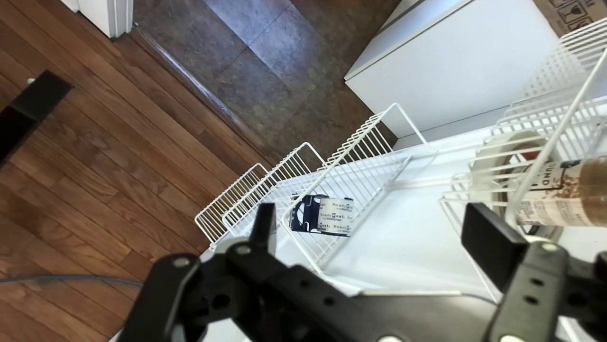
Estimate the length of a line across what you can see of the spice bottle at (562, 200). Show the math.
True size ≈ 4.1 cm
Edge pixels: (562, 162), (562, 225)
Size in pixels = 225 − 162 = 63 px
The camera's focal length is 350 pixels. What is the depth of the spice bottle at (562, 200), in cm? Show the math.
Depth = focal length × true size ÷ size in pixels = 350 × 4.1 ÷ 63 = 22.8 cm
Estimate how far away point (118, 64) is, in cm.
110.8
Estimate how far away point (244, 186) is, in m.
1.254
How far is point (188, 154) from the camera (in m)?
1.182
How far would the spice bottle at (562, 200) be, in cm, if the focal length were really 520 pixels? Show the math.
Depth = focal length × true size ÷ size in pixels = 520 × 4.1 ÷ 63 = 33.8 cm
